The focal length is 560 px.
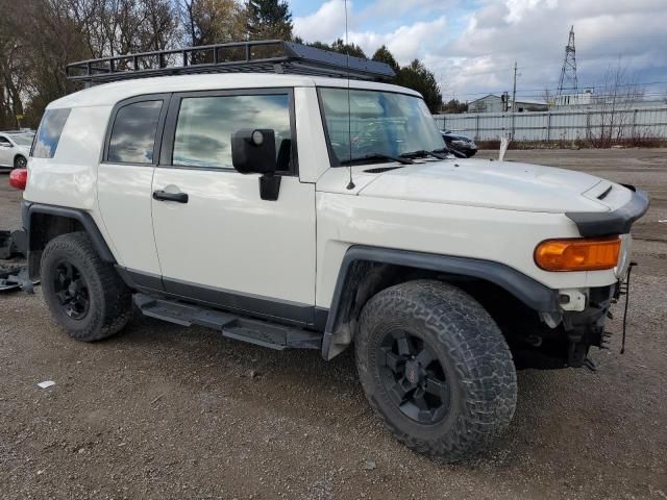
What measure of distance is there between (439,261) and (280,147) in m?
1.17

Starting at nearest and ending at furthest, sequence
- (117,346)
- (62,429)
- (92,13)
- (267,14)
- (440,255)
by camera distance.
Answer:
1. (440,255)
2. (62,429)
3. (117,346)
4. (92,13)
5. (267,14)

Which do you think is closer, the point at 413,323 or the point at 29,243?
the point at 413,323

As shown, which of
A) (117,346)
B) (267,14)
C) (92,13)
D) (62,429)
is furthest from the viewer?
(267,14)

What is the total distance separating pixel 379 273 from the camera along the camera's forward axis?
3123 millimetres

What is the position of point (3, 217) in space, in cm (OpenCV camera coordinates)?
(-640, -64, 1088)

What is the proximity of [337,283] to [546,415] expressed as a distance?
1524 millimetres

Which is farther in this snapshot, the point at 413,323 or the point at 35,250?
the point at 35,250

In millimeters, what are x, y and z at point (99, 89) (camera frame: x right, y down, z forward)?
(-1853, -1275, 4441)

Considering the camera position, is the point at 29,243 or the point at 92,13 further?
the point at 92,13

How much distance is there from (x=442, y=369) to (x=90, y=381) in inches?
97.8

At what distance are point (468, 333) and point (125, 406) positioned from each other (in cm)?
221

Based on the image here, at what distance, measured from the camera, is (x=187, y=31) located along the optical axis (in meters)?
30.7

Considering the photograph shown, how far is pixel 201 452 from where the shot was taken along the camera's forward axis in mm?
3037

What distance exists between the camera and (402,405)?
2998mm

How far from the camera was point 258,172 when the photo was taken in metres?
3.06

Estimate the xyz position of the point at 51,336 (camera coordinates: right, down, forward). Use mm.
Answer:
(-2360, 728, 4695)

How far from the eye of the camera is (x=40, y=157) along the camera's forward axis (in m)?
4.65

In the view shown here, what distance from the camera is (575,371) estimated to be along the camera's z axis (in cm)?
389

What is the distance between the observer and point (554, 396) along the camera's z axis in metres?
3.57

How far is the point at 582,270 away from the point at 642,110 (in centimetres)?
3491

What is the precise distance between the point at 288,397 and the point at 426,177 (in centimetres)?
169

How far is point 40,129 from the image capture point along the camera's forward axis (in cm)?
477
